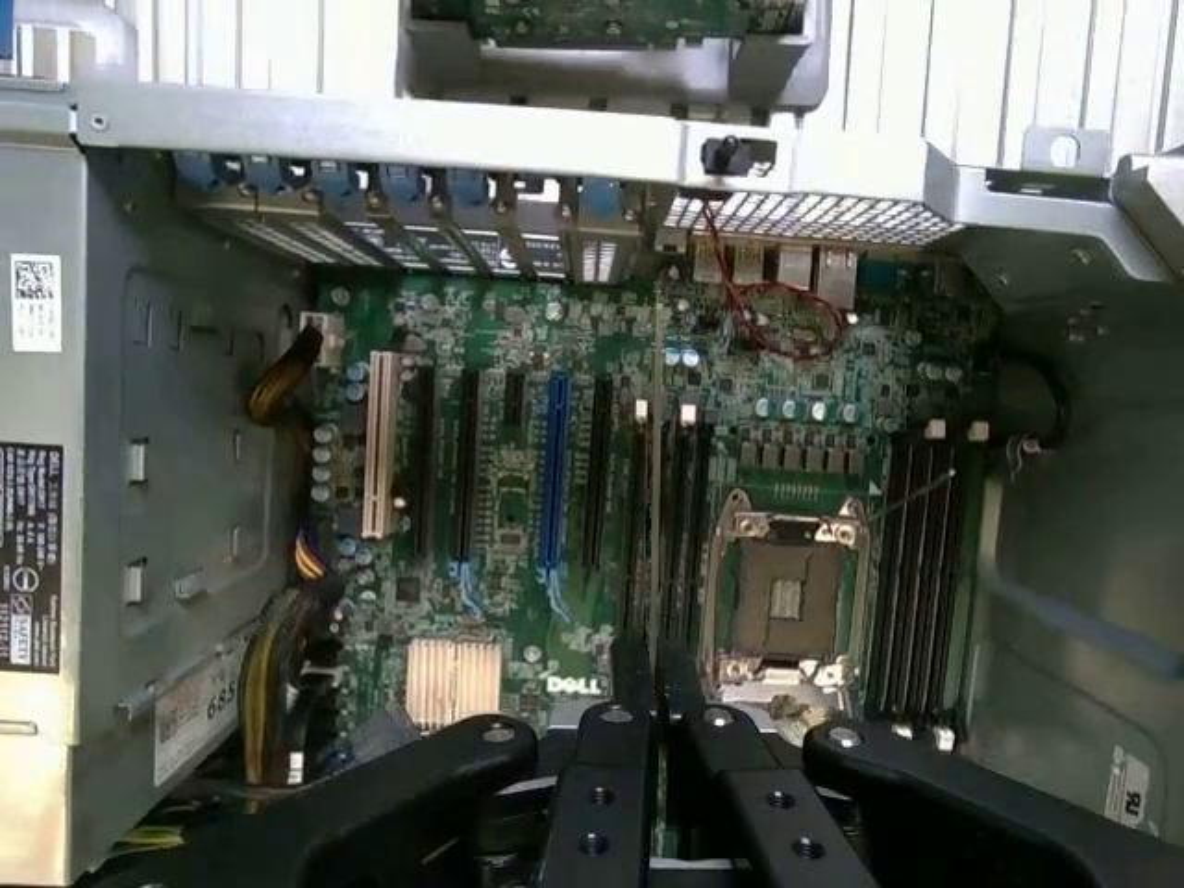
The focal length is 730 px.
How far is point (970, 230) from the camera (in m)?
0.225
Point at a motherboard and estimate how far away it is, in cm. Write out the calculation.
Pixel: (557, 467)
Edges: (311, 506), (936, 489)
Apparent size = sqrt((936 - 311)^2 + (506 - 489)^2) = 625 px
True size: about 30.0 cm
Distance = focal length * true size / apparent size = 730 * 30.0 / 625 = 35.0 cm
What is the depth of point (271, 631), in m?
0.272
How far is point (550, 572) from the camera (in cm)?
34.0
